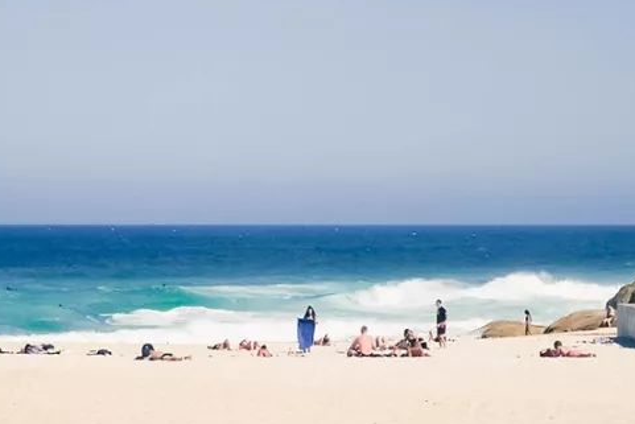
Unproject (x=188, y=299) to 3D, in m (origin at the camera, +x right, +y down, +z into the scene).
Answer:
(-7.58, 5.10, 71.54)

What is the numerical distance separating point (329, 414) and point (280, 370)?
834 cm

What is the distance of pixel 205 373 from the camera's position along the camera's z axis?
24.8 m

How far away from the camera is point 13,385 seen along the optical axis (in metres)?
20.9

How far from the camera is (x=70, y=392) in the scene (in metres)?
20.0

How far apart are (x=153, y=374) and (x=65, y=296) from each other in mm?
53502

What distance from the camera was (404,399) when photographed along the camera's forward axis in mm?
18858

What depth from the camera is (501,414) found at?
1764cm

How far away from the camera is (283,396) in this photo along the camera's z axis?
19.5 m

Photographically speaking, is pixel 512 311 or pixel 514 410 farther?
pixel 512 311

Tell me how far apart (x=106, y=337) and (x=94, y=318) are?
13.6m

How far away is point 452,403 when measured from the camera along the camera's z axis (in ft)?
60.5

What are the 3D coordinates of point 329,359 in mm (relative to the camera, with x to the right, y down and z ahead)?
(274, 3488, 28953)

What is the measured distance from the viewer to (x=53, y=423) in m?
17.1

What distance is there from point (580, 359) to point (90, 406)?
1284 centimetres

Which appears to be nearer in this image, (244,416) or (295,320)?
(244,416)

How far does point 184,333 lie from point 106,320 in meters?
7.79

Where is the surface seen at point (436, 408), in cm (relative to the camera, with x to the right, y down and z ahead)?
(173, 288, 1801)

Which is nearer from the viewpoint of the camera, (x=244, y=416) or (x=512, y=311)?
(x=244, y=416)

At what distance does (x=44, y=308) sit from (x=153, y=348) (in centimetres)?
3630

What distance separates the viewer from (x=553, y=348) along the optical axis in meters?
29.0
